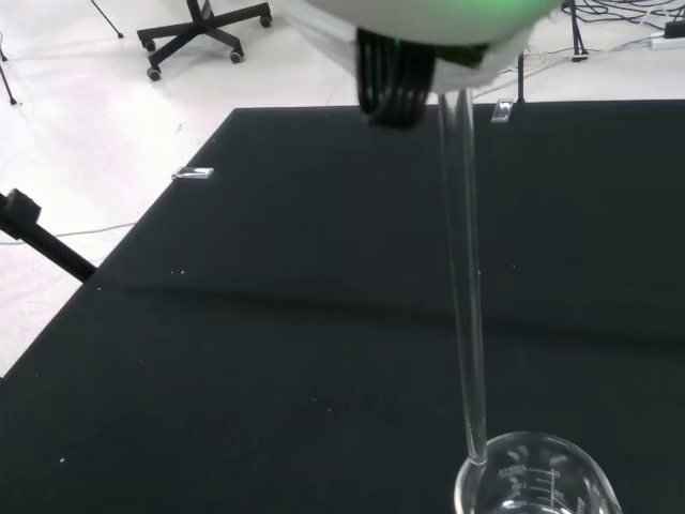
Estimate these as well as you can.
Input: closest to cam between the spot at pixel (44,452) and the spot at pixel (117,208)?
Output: The spot at pixel (44,452)
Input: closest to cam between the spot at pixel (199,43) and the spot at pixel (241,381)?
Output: The spot at pixel (241,381)
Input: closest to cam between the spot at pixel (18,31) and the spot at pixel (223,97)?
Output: The spot at pixel (223,97)
